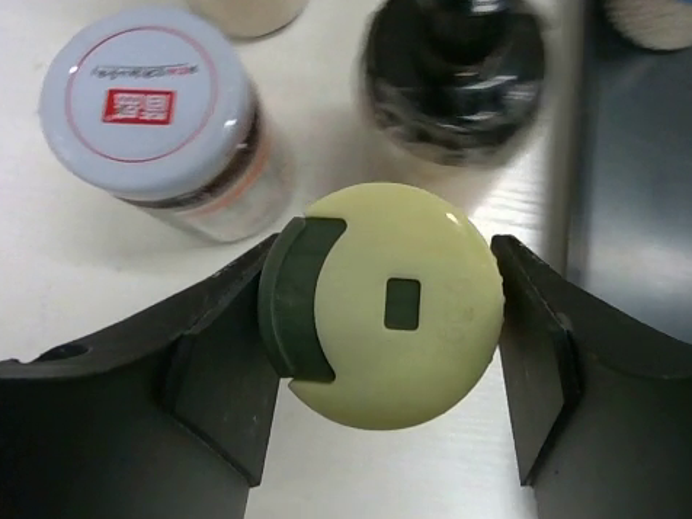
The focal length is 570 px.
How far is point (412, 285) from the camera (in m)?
0.109
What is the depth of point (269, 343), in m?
0.108
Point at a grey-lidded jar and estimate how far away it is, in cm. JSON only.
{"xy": [154, 118], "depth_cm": 17.0}
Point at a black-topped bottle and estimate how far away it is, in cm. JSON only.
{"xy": [452, 64], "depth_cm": 15.4}
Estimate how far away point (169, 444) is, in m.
0.074
